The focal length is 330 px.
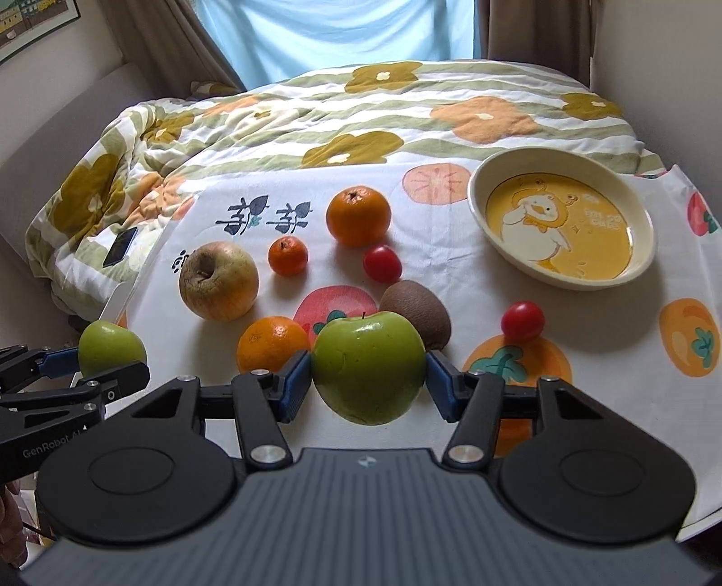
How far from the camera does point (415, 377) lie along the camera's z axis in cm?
12.5

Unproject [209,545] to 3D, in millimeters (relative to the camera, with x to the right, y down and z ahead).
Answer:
(-22, 38, 32)

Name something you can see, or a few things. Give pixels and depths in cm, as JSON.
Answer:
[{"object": "small mandarin", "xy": [288, 255], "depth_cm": 30.3}, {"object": "green apple", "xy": [367, 360], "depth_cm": 12.1}, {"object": "wrinkled apple", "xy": [219, 279], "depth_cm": 25.6}, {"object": "cream bowl", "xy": [478, 198], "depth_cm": 30.7}, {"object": "kiwi", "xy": [420, 310], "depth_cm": 23.3}]

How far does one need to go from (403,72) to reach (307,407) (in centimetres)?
117.2

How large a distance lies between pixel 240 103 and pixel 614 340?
1.315m

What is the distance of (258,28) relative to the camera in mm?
1250

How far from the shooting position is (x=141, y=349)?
177 mm

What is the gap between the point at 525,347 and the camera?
0.233 meters

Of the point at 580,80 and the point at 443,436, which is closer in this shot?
the point at 443,436

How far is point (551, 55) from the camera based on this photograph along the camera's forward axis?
1067 mm

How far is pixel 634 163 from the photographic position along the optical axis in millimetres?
579

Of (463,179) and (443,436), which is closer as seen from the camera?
(443,436)

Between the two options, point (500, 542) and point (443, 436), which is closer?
point (500, 542)

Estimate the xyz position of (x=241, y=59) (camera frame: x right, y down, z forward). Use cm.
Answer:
(-63.4, -111.9, 138.4)

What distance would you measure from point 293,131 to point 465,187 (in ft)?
2.447

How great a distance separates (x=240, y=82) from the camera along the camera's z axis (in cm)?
146.6

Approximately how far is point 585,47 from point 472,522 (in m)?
1.626

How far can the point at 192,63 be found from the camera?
52.04 inches
